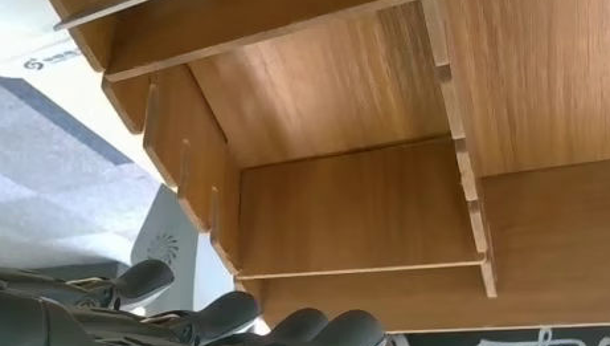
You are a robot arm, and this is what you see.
<question>Could you check if the spot at pixel x=604, y=284 is closer to the camera than 50 cm? Return a boolean.</question>
<answer>True</answer>
<question>distance between the spot at pixel x=604, y=284 and the spot at pixel x=417, y=248? No need to be exact. Reply in plain English.</question>
<answer>Just about 6 cm.</answer>
<question>Tell me the distance from the camera to the spot at pixel x=446, y=298. No need to be exact. Reply in plain English.</question>
<answer>Around 22 cm.</answer>
<question>is the spot at pixel x=482, y=344 nearer to camera compared to the spot at pixel x=417, y=248
Return a boolean.</question>
<answer>False</answer>
<question>I'd like the distance from the camera to the spot at pixel x=364, y=44. No need to be exact. Reply in plain English.</question>
<answer>It's roughly 20 cm from the lens.</answer>
<question>If you stretched a string from the spot at pixel x=482, y=344 straight to the spot at pixel x=520, y=84, how long would it be? No need to be exact. Reply in plain English.</question>
<answer>Looks like 67 cm.</answer>
<question>Say the depth of the spot at pixel x=298, y=248. No need to be exact. Reply in plain English.</question>
<answer>About 22 cm from the camera.</answer>
